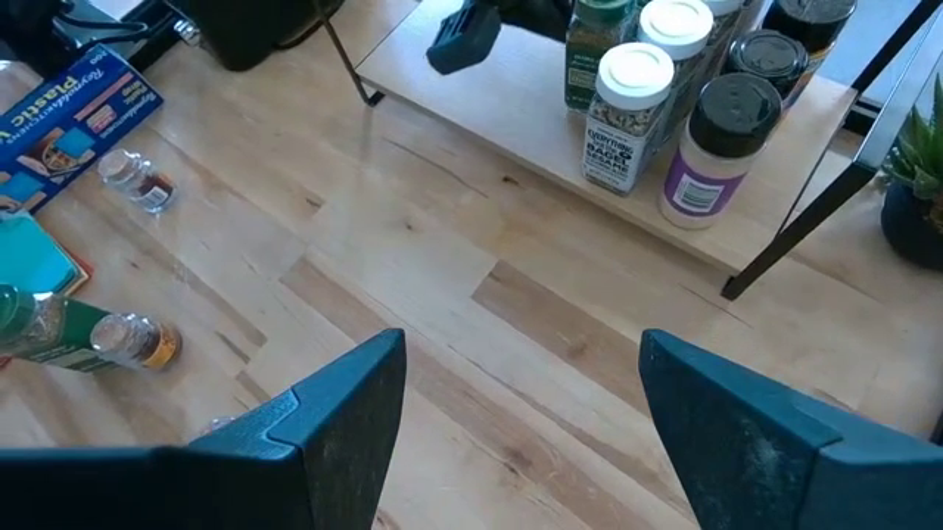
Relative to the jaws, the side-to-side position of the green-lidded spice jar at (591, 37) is 2.6 inches to the right.
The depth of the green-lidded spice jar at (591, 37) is 13.0 inches.
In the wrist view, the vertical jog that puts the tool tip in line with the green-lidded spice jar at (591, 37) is 3.5 inches up.
